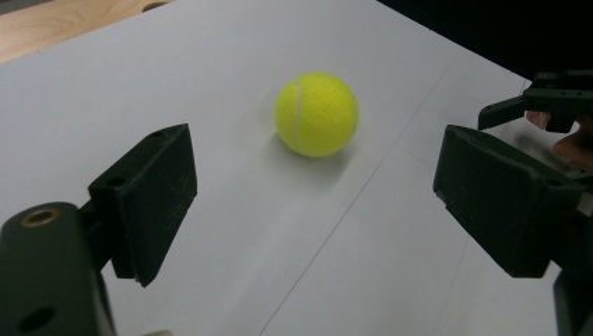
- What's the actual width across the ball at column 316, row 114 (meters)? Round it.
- Roughly 0.06 meters.
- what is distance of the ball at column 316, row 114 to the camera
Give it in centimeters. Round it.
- Estimated at 22 centimeters.
